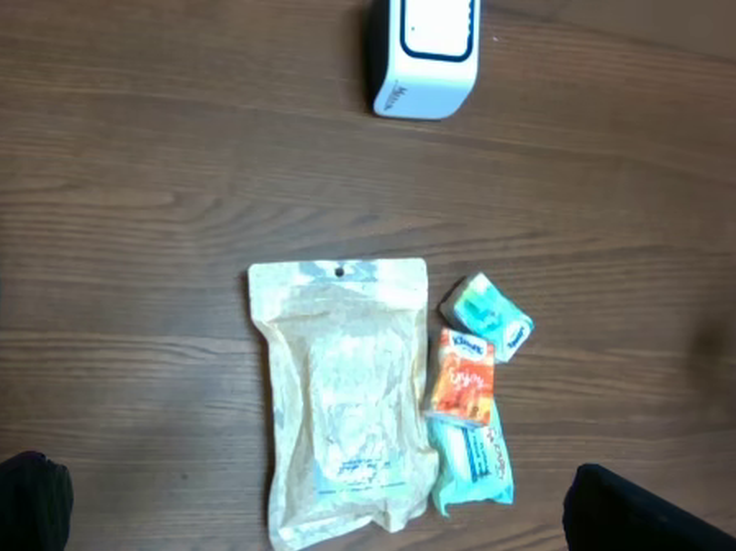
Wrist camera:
Prompt: Estimate how much forward motion is left before the fingertips draw even with the small orange carton at [461, 399]. (in inches)
Response: 11.2 inches

Prompt: Relative to the hand, does the small orange carton at [461, 399] fall on the left or right?
Response: right

